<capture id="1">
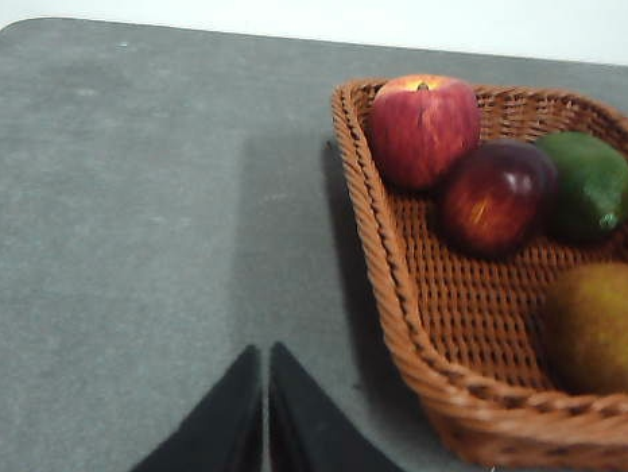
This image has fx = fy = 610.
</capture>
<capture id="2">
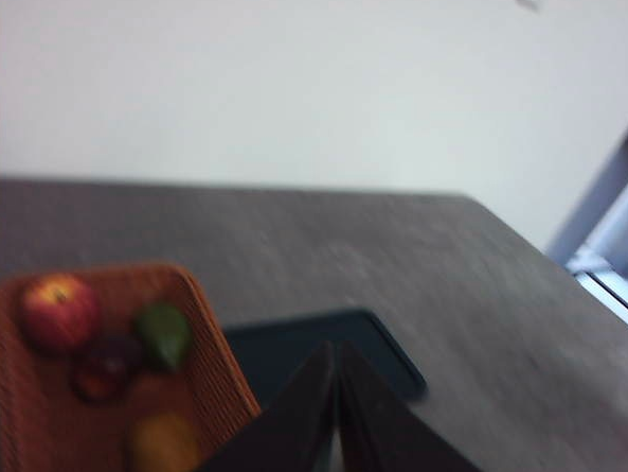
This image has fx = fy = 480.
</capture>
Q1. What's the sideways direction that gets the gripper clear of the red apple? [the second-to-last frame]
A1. left

